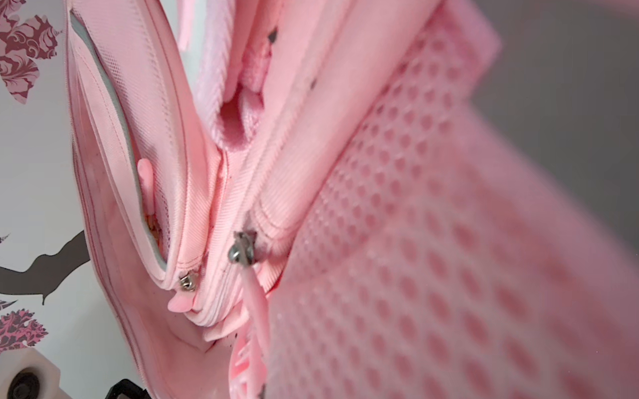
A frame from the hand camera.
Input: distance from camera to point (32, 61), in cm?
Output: 50.1 centimeters.
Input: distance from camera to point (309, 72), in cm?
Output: 6.6 centimeters.
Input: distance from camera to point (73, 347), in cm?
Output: 56.0 centimeters.
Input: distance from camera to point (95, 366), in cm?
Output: 58.4 centimeters.
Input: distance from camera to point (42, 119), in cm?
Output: 51.4 centimeters.
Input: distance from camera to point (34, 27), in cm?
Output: 50.1 centimeters.
